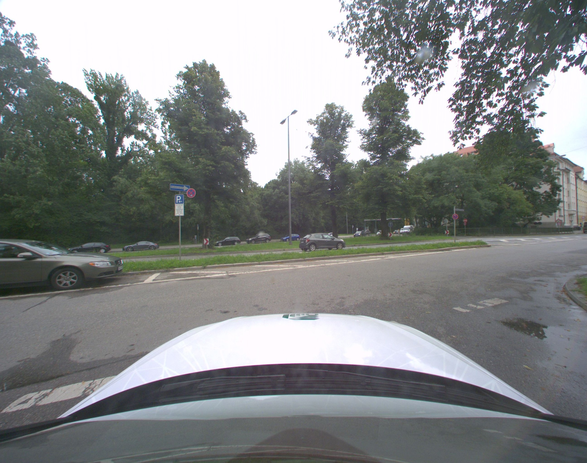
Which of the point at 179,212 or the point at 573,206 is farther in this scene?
the point at 573,206

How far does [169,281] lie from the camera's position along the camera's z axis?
6.84 meters

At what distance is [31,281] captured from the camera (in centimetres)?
596

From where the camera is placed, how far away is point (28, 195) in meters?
30.0

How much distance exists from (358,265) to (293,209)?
137 feet

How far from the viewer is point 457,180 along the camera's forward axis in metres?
33.7

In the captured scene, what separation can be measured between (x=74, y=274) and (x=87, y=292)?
0.63m

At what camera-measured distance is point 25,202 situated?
88.9 ft

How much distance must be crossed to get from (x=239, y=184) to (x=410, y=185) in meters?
22.2

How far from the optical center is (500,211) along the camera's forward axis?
4073 cm

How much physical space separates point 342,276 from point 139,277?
274 inches

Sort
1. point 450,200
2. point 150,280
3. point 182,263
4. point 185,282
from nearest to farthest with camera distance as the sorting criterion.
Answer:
point 185,282
point 150,280
point 182,263
point 450,200

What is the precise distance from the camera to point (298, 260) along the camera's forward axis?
10961mm

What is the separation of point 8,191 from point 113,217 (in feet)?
37.6

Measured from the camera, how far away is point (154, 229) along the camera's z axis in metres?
49.8

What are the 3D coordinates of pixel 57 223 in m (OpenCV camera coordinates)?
(-33.71, -0.90, 30.81)

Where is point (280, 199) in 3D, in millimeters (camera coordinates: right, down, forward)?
(-3918, -6867, 48974)

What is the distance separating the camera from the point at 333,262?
1028 centimetres

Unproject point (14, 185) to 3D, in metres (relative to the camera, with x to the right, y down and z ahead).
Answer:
(-35.09, -5.53, 27.18)

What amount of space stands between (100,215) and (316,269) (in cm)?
4381

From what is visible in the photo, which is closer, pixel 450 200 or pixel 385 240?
pixel 385 240

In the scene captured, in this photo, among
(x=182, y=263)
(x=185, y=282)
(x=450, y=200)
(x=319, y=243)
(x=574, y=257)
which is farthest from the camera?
(x=450, y=200)

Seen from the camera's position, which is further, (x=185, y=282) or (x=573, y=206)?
(x=573, y=206)
